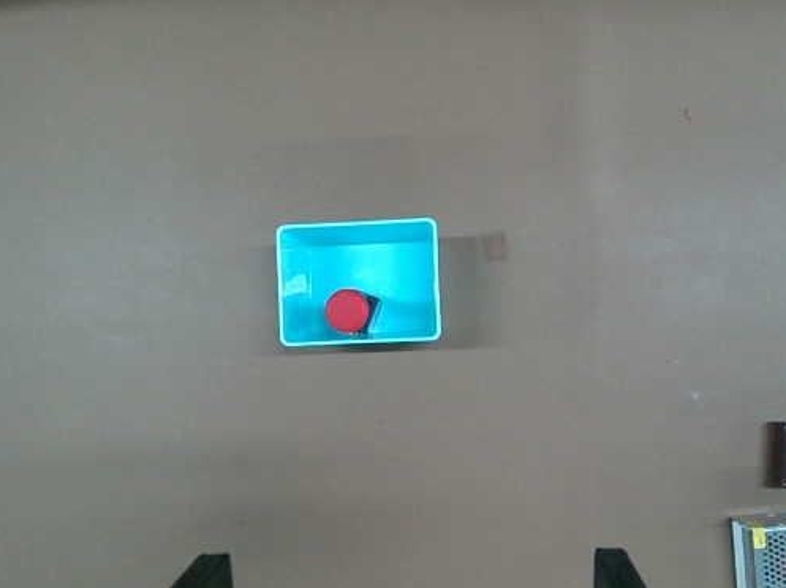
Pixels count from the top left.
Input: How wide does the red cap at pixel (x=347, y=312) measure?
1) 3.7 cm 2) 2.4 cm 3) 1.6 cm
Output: 1
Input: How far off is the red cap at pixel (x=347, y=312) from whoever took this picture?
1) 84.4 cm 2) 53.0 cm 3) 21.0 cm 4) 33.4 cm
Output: 2
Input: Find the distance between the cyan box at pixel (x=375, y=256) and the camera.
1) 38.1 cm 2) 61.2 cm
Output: 2
